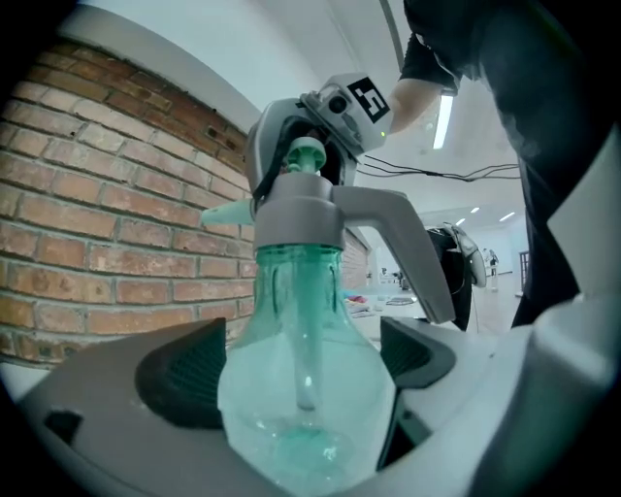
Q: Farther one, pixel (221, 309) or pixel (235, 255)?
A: pixel (235, 255)
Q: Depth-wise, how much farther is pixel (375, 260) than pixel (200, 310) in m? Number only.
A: 2.437
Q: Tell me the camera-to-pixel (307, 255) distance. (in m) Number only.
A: 0.090
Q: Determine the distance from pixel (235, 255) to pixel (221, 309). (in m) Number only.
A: 0.154
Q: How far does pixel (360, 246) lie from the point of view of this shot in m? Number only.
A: 2.291
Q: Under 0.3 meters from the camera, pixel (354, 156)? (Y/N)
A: Y.
